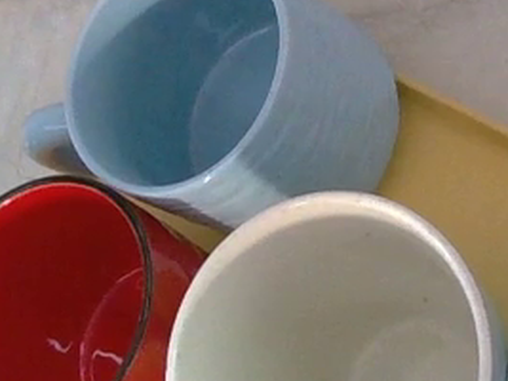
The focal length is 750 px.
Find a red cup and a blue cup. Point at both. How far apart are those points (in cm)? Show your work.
Red cup: at (61, 284), depth ~ 29.0 cm
Blue cup: at (227, 98), depth ~ 33.3 cm
Offset across the image ~ 9.3 cm
Depth offset = 33.3 - 29.0 = 4.3 cm
Total distance = sqrt(offset across the image**2 + depth offset**2) = sqrt(9.3**2 + 4.3**2) = 10.2 cm
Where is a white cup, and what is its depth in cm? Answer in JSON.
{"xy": [335, 376], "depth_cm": 26.1}
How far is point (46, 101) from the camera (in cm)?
39.1
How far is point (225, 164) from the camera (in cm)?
22.8
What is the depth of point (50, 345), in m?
0.29
